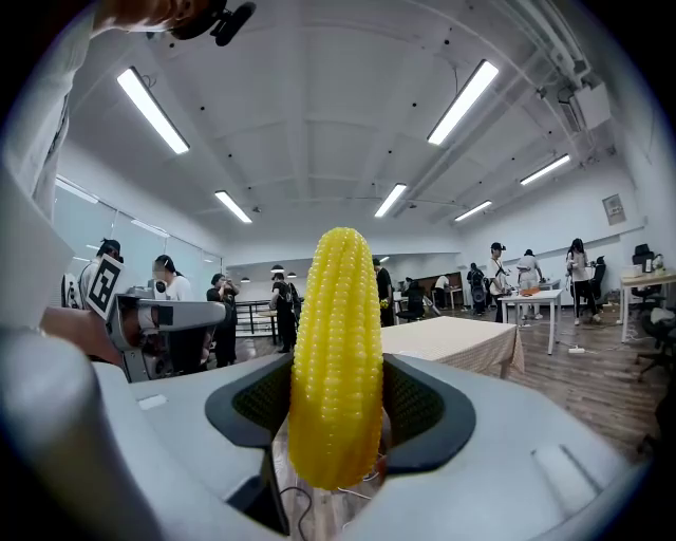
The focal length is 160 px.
Query: Determine whether the point at x=456, y=296 or the point at x=450, y=190 is closer to the camera.
Result: That's the point at x=450, y=190.
Query: In this picture, how far from the camera is the point at x=224, y=166? Measure in metres.
Result: Somewhere near 2.31 m.
Query: Give the pixel coordinates of any table.
Result: x=454, y=340
